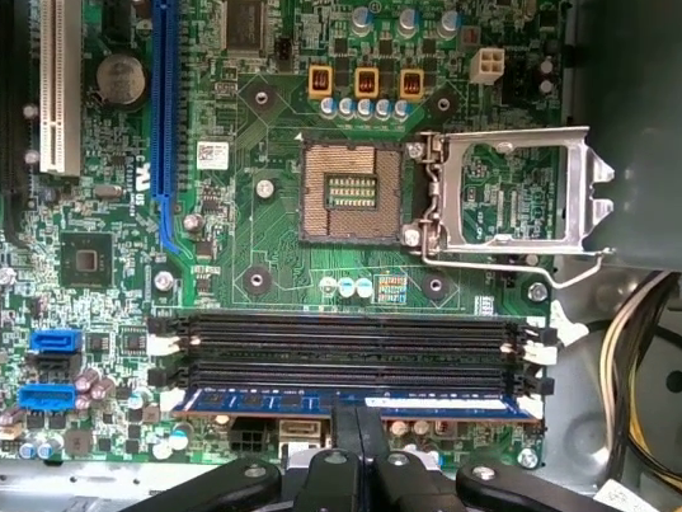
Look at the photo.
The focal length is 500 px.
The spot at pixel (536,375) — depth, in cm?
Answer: 20.5 centimeters.
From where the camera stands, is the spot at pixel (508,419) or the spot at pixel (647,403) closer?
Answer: The spot at pixel (508,419).
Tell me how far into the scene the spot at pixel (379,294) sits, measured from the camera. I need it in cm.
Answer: 21.2 centimeters.
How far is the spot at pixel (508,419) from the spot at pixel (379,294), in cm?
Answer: 6.9 centimeters.
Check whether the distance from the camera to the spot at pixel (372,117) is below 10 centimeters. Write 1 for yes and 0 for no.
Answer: 0
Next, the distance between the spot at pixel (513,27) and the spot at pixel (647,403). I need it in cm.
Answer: 17.5 centimeters.
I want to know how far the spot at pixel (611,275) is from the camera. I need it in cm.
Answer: 22.4 centimeters.
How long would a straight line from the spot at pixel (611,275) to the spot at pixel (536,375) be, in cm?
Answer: 6.0 centimeters.
